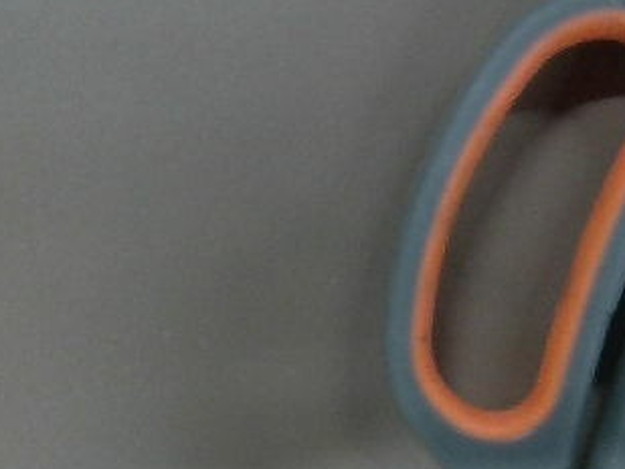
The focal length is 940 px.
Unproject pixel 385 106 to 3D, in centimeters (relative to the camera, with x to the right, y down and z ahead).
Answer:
(1.1, -2.0, 14.8)

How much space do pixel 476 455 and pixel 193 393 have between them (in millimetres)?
47

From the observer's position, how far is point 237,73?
0.495 feet

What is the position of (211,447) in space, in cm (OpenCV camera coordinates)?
(-1.6, 3.4, 15.1)

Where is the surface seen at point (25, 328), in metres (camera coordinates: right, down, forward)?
(-0.046, 0.015, 0.155)

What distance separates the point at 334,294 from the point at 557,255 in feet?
0.117

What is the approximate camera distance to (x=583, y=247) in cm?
13.6

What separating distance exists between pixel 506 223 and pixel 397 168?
0.019 metres

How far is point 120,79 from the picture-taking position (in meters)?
0.153

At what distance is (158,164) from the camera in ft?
0.499

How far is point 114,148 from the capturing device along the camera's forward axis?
0.153 m

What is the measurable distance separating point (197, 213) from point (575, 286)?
2.35 inches

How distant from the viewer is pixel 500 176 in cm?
14.6

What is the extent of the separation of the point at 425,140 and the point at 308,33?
2.4 centimetres

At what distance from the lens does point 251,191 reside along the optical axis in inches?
5.93

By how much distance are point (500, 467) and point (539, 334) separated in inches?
0.91

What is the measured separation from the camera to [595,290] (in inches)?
5.23

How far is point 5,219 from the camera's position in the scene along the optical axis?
15.5 centimetres
